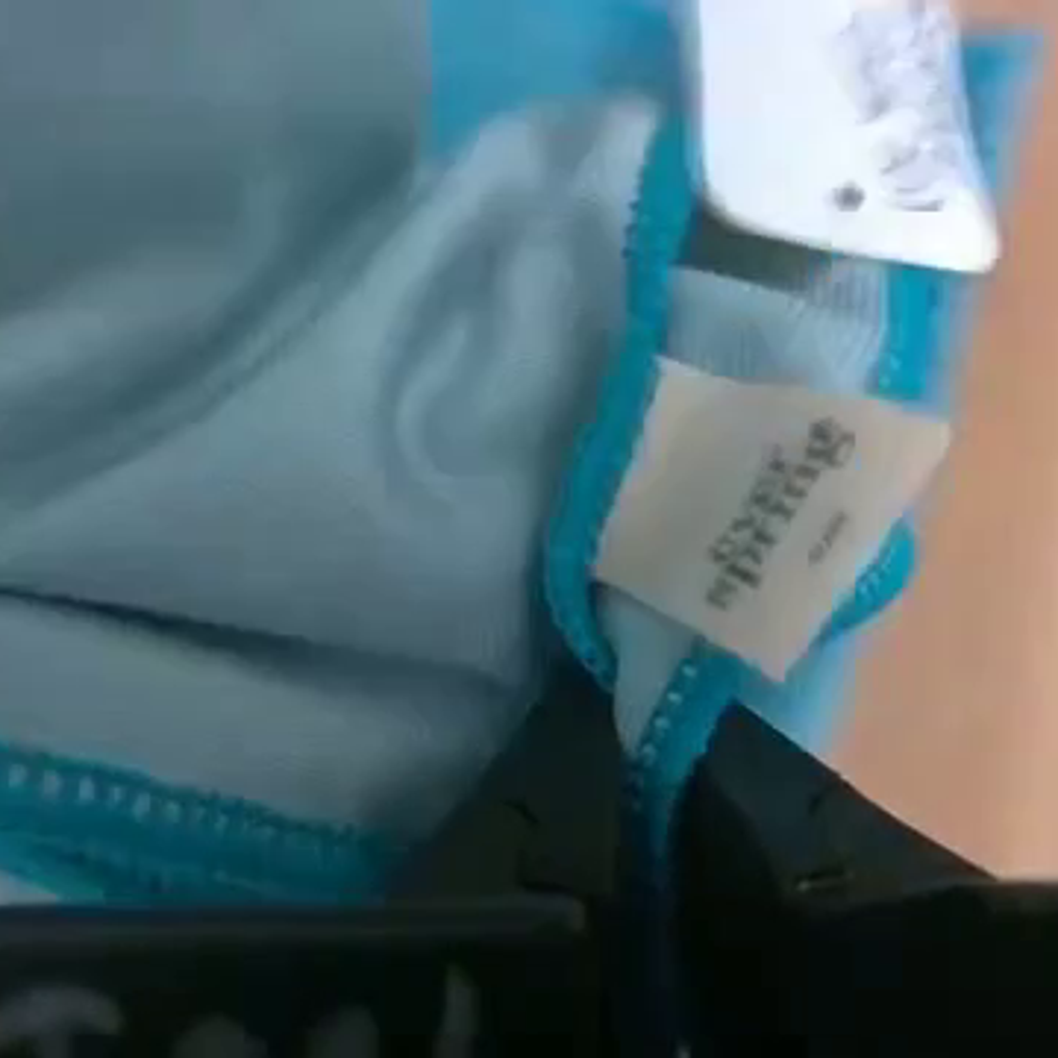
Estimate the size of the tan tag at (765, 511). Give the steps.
True size: about 2.7 cm
Opposite edges: (717, 648), (808, 390)
Size in pixels = sqrt((808 - 717)^2 + (648 - 390)^2) = 274 px
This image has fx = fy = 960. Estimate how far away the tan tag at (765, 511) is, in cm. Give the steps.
Depth = focal length * true size / size in pixels = 960 * 2.7 / 274 = 9.5 cm
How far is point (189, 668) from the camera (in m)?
0.105
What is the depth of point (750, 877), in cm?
6.7
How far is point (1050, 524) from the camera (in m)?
0.170
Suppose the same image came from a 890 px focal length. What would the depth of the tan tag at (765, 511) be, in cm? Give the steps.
Depth = focal length * true size / size in pixels = 890 * 2.7 / 274 = 8.8 cm
